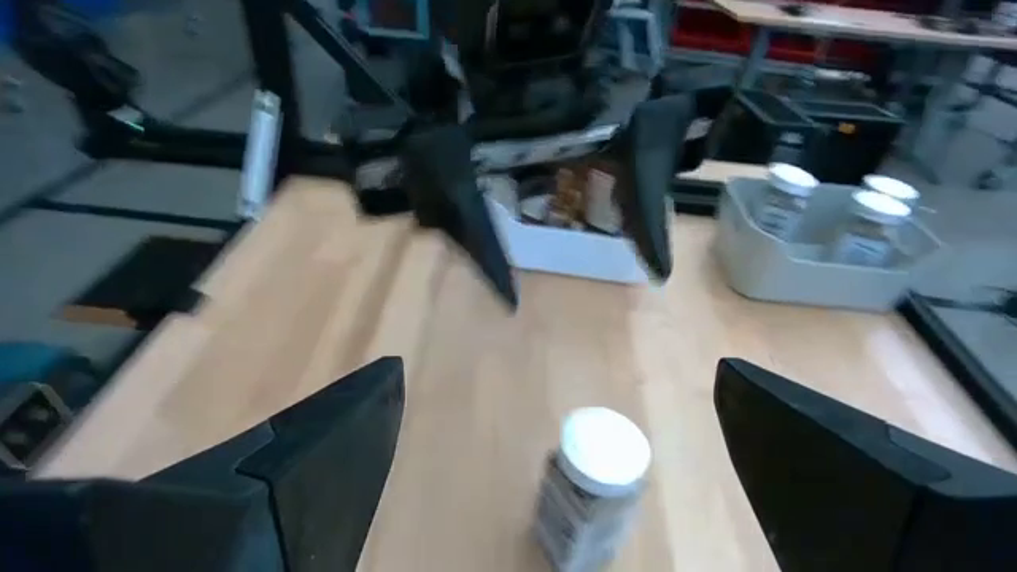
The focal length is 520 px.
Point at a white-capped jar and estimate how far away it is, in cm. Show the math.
Position in the image: (598, 463)
Edges: (544, 476), (636, 509)
Apparent size = √((636 - 544)² + (509 - 476)²) = 98 px
Physical size ≈ 5.1 cm
Distance = focal length × physical size / apparent size = 520 × 5.1 / 98 = 27.1 cm
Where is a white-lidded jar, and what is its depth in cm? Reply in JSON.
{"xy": [881, 183], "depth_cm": 52.9}
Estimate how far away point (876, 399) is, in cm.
44.4
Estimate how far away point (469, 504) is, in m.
0.342
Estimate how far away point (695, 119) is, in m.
0.239
